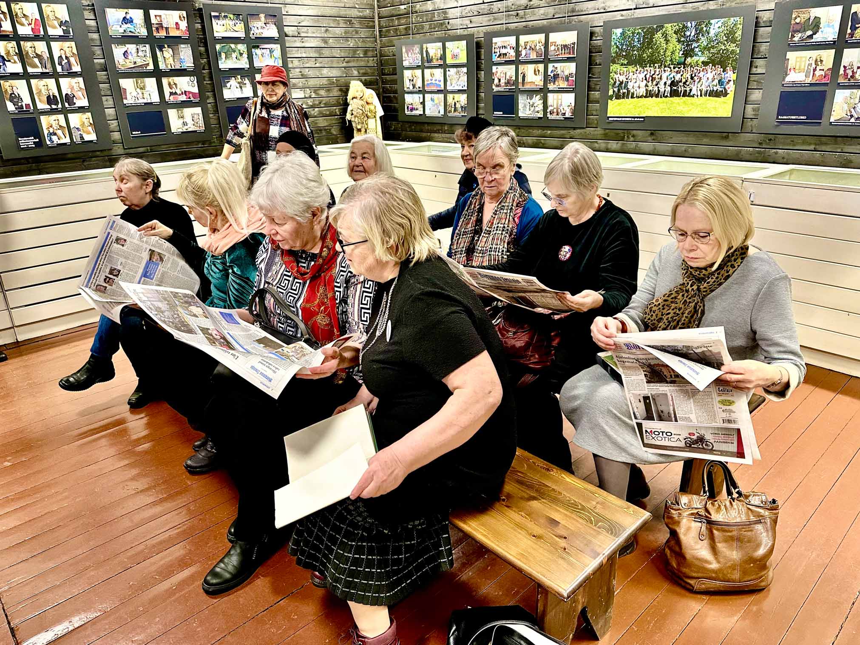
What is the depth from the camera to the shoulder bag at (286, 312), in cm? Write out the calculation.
Opposite edges: (264, 286), (317, 349)
Actual size parallel to the image plane ≈ 32.0 cm
Size in pixels = √((317 − 264)² + (349 − 286)²) = 82 px
Focal length ≈ 580 px
Depth = focal length × actual size ÷ size in pixels = 580 × 32.0 ÷ 82 = 226.3 cm
